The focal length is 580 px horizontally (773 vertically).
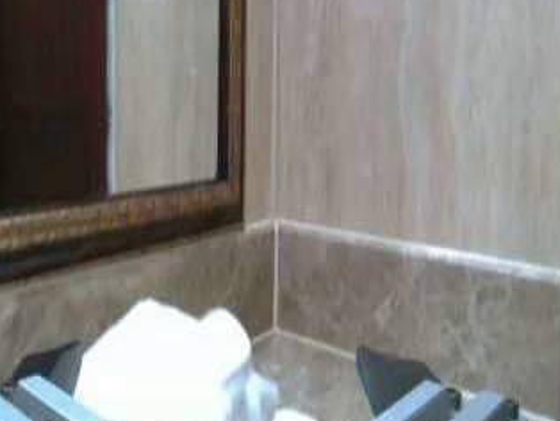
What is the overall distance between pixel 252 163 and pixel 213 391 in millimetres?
464

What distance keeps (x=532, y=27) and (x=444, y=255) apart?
0.212 m

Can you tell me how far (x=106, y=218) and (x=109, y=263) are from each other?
1.73 inches

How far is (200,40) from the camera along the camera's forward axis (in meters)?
0.931

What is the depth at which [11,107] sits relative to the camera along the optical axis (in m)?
1.386

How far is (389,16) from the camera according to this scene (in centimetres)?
76.0

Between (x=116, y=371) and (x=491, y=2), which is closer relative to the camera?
(x=116, y=371)

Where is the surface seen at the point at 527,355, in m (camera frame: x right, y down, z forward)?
(0.262, 0.116, 0.686)

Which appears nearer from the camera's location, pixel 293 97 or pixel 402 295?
pixel 402 295

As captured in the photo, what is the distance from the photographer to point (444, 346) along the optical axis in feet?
2.404

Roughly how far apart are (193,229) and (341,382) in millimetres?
225

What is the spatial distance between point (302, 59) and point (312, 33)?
0.104 ft

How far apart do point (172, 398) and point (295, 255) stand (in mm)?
479

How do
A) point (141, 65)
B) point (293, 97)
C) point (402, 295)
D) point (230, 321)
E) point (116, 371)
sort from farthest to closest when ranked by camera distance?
point (141, 65) → point (293, 97) → point (402, 295) → point (230, 321) → point (116, 371)

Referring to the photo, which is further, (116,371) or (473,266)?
(473,266)

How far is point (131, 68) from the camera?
3.306 feet

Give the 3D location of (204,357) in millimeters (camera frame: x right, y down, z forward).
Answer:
(-53, 76, 406)

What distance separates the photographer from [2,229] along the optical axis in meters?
0.483

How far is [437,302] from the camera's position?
734 mm

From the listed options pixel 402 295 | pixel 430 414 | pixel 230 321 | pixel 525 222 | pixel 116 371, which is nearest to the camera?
pixel 430 414

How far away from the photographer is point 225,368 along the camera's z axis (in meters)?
0.401

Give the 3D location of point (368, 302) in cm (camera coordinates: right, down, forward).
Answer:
(10.9, 8.7, 78.3)

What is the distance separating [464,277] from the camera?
716 millimetres
